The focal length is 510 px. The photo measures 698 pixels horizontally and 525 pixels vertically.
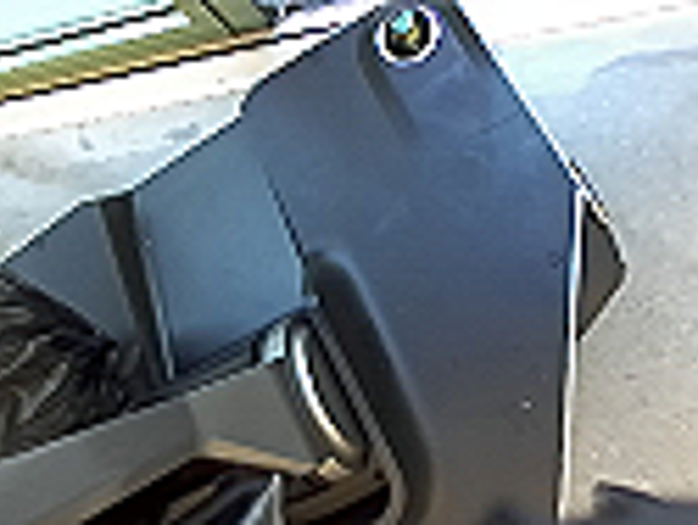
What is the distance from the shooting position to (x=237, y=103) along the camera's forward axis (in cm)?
80.3

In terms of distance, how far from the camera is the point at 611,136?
63.9 cm

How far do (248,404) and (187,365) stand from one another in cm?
21.6

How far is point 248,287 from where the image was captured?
50.4cm

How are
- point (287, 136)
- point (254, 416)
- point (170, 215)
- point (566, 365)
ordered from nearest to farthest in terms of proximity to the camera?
point (254, 416) < point (566, 365) < point (287, 136) < point (170, 215)

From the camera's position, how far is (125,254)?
54.8cm

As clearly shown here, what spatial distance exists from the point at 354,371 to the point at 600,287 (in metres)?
0.206

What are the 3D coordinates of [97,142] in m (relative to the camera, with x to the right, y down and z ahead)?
(-0.433, -0.208, 0.886)

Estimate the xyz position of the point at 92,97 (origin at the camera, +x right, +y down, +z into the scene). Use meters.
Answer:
(-0.448, -0.289, 0.897)

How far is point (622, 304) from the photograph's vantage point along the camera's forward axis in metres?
0.626

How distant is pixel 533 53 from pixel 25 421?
2.257 feet

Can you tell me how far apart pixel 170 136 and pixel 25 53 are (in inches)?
12.21

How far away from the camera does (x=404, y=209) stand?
1.419 ft

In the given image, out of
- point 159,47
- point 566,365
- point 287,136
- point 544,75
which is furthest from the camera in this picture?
point 159,47

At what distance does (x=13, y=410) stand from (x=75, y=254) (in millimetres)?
279

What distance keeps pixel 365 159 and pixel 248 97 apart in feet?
0.479

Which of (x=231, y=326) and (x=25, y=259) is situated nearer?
(x=231, y=326)

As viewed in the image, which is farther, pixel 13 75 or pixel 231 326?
pixel 13 75

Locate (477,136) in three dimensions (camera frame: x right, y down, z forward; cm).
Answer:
(10.8, -10.6, 42.1)

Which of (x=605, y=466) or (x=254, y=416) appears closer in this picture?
(x=254, y=416)

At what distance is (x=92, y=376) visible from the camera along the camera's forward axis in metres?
0.360

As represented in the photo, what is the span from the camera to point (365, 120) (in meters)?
0.456

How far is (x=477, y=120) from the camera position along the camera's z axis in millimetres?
422
